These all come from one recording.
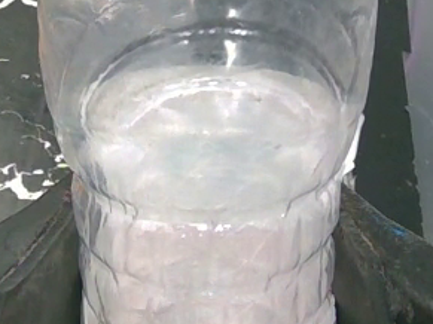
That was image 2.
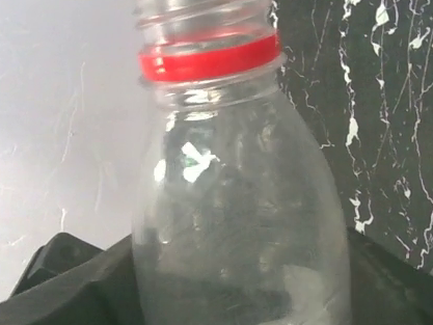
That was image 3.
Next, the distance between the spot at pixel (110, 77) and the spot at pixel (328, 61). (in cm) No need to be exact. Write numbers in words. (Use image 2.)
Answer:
Three centimetres.
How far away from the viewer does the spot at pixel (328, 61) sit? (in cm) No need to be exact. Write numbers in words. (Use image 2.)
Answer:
Nine centimetres.
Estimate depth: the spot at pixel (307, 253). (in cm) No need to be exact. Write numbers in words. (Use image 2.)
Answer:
Ten centimetres.
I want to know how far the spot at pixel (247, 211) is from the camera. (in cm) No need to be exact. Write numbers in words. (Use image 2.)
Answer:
Nine centimetres.
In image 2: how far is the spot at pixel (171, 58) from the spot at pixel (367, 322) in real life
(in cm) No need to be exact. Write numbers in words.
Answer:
Five centimetres.
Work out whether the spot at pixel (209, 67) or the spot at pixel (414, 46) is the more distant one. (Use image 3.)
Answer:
The spot at pixel (414, 46).
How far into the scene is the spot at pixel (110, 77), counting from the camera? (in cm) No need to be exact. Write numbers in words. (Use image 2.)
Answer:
Nine centimetres.
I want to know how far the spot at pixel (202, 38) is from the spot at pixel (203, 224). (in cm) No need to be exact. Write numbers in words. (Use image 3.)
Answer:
Four centimetres.
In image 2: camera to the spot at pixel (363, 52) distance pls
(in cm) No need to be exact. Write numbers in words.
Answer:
Ten centimetres.
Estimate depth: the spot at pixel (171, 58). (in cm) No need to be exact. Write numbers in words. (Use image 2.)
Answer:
Nine centimetres.
